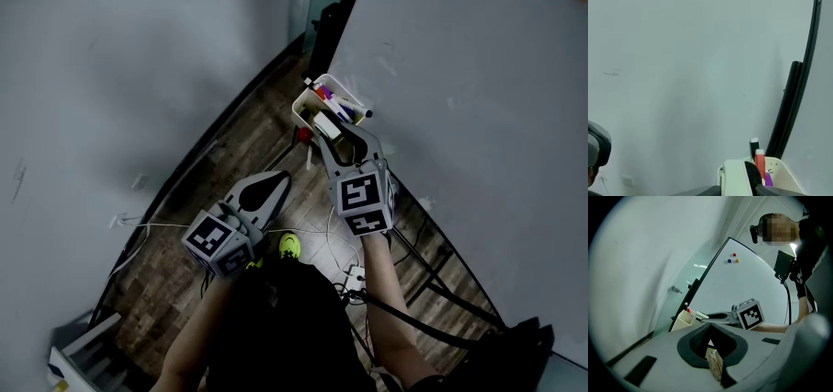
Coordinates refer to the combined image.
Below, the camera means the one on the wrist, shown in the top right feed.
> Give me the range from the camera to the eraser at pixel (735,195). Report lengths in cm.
7.9 centimeters
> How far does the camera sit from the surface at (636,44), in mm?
607 millimeters
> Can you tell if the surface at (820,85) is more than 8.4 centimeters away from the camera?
yep
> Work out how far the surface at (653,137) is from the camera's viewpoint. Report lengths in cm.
65.9 centimeters
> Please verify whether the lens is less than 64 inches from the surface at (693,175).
yep
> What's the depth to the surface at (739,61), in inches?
23.7 inches
